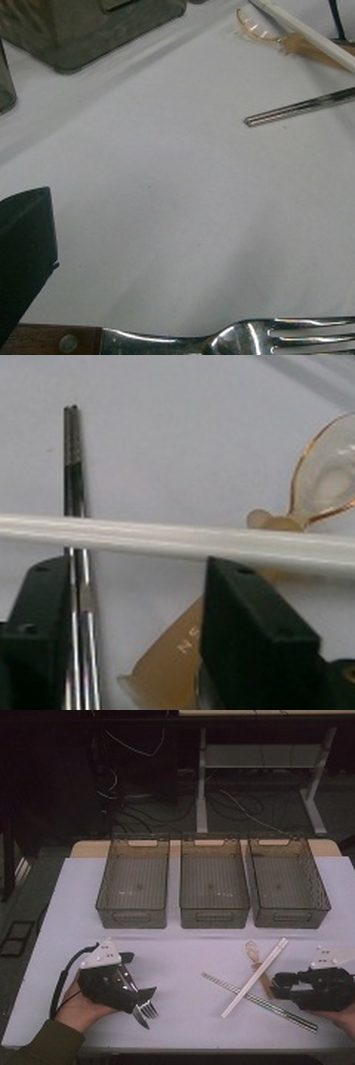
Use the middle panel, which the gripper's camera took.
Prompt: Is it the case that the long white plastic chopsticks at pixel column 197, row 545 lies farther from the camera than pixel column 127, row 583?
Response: Nope.

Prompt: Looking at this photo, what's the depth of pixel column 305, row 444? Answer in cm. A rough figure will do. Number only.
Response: 20

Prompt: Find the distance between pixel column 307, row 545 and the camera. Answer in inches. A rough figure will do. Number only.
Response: 6

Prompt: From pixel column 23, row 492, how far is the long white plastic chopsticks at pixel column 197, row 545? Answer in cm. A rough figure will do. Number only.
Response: 10

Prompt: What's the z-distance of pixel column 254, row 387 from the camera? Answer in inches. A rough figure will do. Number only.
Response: 9

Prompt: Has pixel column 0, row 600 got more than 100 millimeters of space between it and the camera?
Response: Yep.

